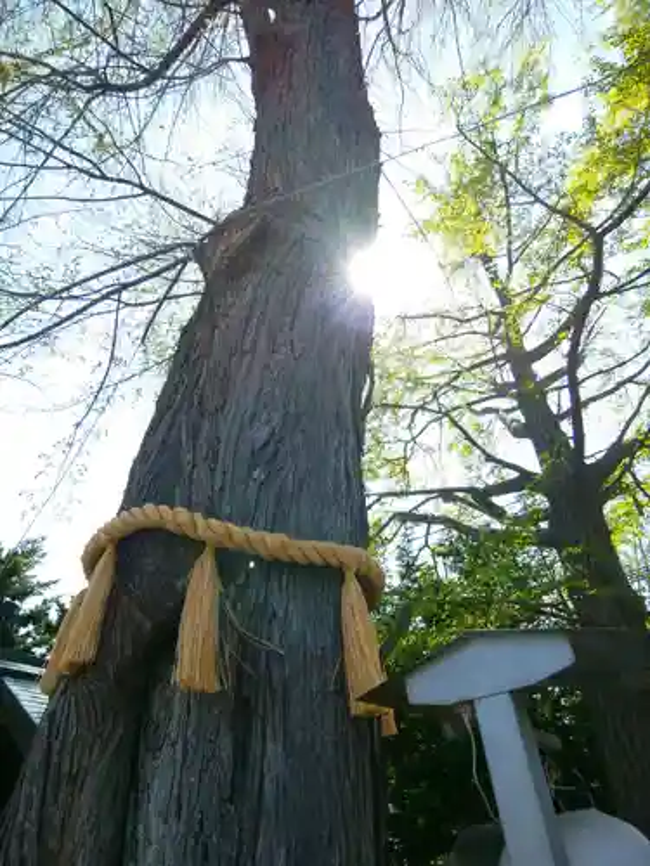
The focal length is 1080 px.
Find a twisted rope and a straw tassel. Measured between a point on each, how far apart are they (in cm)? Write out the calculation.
Twisted rope: at (208, 591), depth ~ 358.1 cm
Straw tassel: at (200, 627), depth ~ 350.6 cm
Offset across the image ~ 10.9 cm
Depth offset = 358.1 - 350.6 = 7.5 cm
Distance = sqrt(offset across the image**2 + depth offset**2) = sqrt(10.9**2 + 7.5**2) = 13.2 cm
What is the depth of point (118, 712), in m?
3.66
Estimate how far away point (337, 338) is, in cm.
475.7
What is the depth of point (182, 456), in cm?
414.9
